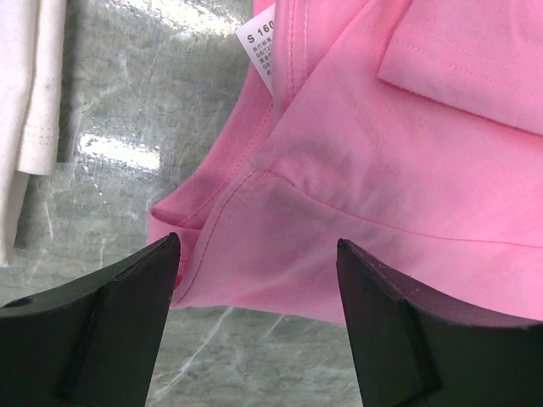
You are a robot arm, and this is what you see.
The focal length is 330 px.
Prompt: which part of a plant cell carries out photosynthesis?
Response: the chloroplast

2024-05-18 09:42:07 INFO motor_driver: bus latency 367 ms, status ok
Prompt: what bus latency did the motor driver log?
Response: 367 ms

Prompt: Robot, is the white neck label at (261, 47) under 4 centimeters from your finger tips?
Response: no

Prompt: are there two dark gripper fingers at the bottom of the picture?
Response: yes, there are two

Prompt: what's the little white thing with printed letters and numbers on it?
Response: it's a clothing label sewn into the fabric.

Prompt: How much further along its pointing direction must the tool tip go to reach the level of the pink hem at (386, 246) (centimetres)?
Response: 1.1

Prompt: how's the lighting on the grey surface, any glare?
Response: yes, there are bright white reflections shining off it near the top left.

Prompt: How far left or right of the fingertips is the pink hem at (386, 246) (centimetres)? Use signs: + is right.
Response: +6.5

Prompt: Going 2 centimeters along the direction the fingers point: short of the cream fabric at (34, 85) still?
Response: yes

